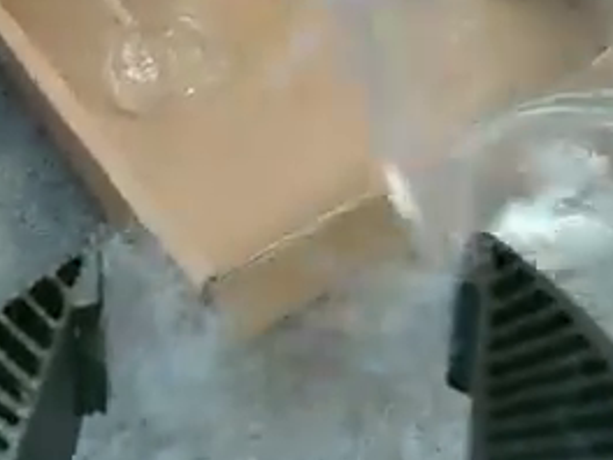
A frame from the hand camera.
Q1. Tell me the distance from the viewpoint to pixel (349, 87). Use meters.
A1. 0.304 m

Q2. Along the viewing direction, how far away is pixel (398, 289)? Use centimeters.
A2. 27.5 cm

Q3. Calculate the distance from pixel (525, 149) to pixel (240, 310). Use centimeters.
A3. 9.1 cm

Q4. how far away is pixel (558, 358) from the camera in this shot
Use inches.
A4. 4.4 in

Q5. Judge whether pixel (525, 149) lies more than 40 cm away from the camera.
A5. no

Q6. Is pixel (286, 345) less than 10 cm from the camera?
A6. no

